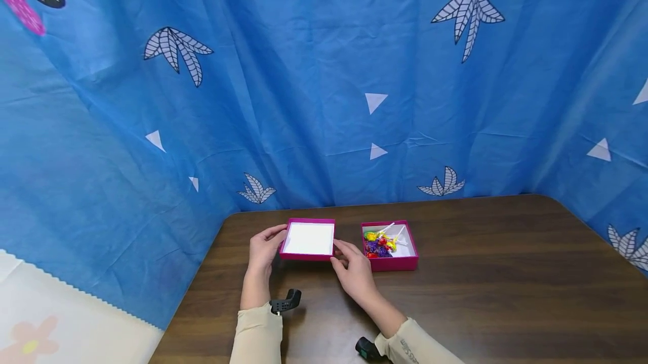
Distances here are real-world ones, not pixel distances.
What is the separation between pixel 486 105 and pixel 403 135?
19.8 cm

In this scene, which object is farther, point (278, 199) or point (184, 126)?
point (278, 199)

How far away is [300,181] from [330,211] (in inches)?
6.31

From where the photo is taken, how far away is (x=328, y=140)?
0.58 metres

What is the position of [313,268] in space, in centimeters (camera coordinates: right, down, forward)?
(-2.7, 23.7, 57.7)

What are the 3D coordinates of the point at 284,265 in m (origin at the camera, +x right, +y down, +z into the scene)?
(-0.104, 0.237, 0.595)

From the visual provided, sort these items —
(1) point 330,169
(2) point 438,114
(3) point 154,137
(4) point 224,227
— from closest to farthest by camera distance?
1. (3) point 154,137
2. (2) point 438,114
3. (1) point 330,169
4. (4) point 224,227

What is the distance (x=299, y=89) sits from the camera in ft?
1.63

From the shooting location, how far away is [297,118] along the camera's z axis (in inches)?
22.11

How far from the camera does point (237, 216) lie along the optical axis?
76.4 cm

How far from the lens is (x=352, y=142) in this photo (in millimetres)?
584

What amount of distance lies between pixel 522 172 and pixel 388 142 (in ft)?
1.27

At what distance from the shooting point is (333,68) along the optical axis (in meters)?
0.48

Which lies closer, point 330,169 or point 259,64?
point 259,64

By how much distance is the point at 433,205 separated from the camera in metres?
0.73

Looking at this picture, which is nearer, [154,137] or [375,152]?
[154,137]

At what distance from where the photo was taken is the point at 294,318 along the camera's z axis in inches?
19.31

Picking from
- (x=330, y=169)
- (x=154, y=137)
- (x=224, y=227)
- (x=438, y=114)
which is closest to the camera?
(x=154, y=137)

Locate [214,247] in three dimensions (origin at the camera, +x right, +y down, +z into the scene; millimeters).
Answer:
(-321, 212, 681)

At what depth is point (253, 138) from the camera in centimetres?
59.1

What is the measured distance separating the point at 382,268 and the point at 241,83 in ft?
1.88

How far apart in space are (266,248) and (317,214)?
11.27 inches

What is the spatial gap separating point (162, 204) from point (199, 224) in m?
0.14
